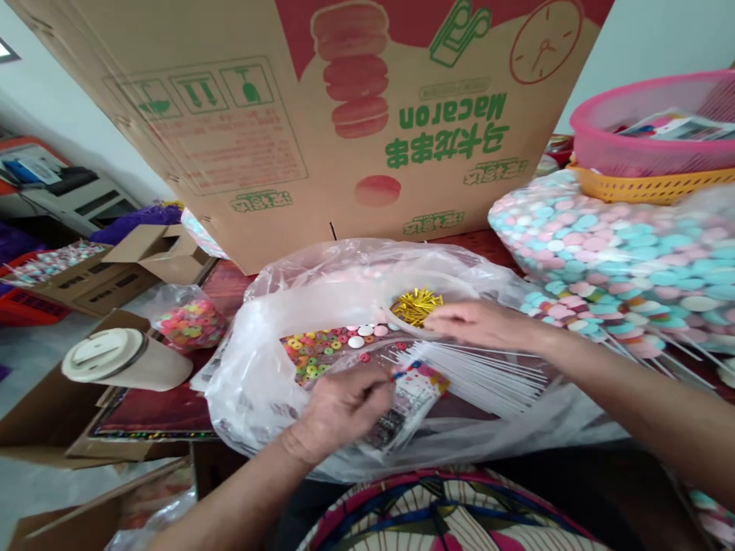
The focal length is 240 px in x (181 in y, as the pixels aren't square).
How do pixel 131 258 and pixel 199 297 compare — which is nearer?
pixel 199 297

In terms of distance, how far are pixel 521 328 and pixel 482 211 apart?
0.497 m

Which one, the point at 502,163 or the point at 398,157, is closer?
the point at 398,157

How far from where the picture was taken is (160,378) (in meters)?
0.354

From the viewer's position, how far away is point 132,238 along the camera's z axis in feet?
4.517

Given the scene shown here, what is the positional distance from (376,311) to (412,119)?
1.405 ft

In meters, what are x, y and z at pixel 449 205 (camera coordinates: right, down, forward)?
(0.189, -0.214, 0.577)

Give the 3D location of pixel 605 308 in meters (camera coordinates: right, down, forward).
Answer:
(0.348, 0.065, 0.370)

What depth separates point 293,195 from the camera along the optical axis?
0.457m

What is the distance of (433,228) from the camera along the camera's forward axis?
2.039 ft

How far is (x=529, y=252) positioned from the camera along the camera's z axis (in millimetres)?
471

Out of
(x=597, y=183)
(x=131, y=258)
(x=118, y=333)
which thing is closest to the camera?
(x=118, y=333)

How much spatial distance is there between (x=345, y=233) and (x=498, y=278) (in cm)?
33.1

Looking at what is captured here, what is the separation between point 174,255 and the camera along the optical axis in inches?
49.87

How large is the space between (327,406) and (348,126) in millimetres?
500

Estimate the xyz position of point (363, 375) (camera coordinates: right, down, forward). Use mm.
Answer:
(-5, 134, 244)

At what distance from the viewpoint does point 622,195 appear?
423mm

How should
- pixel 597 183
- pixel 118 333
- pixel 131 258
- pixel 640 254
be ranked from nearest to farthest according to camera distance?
1. pixel 118 333
2. pixel 640 254
3. pixel 597 183
4. pixel 131 258

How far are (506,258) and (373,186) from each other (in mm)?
369

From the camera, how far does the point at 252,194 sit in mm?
438

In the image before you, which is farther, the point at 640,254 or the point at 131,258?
the point at 131,258

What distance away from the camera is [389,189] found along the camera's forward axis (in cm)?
49.8

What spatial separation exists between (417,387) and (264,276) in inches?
12.19
